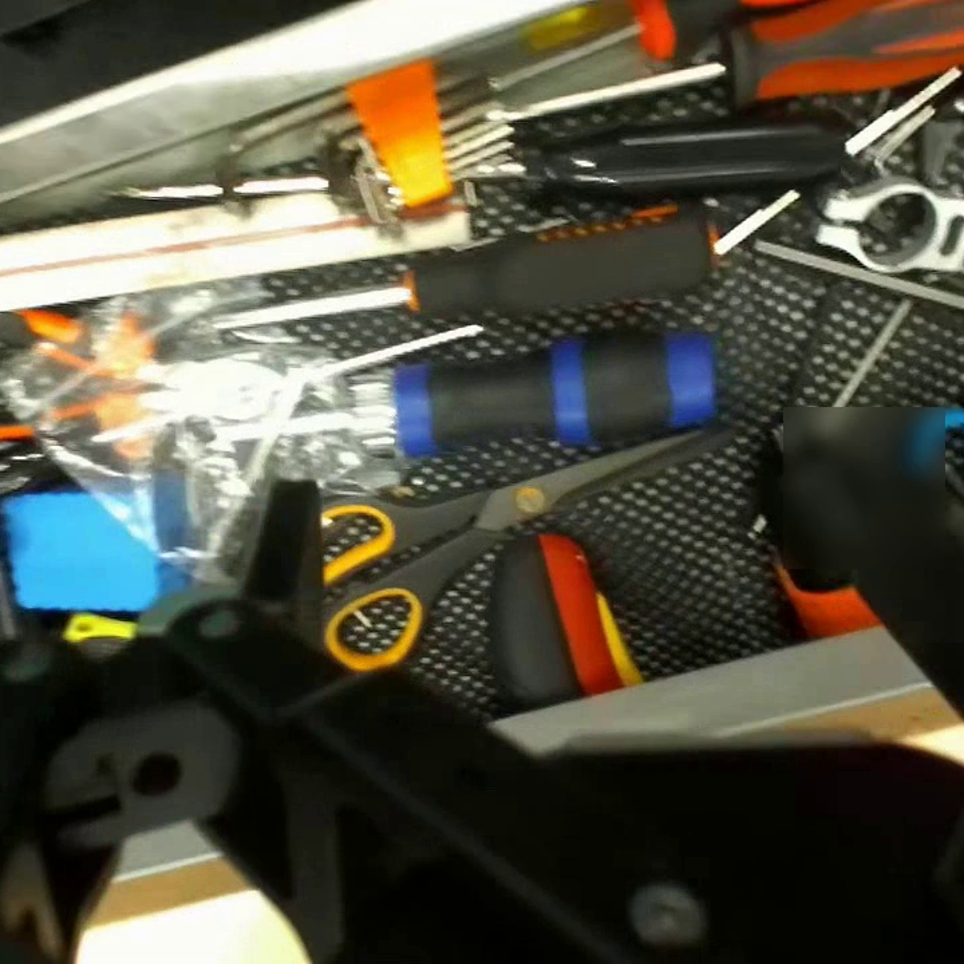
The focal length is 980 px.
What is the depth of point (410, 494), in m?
0.408
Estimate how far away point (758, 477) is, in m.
0.396
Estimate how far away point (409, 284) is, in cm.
38.0
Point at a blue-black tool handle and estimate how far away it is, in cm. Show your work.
Location: (520, 392)
Edge pixels: (391, 404), (721, 380)
Apparent span = √((721 - 391)² + (404 - 380)²) = 331 px
Physical span ≈ 12.4 cm
Distance from the camera = focal length × physical span / apparent span = 980 × 12.4 / 331 = 36.7 cm
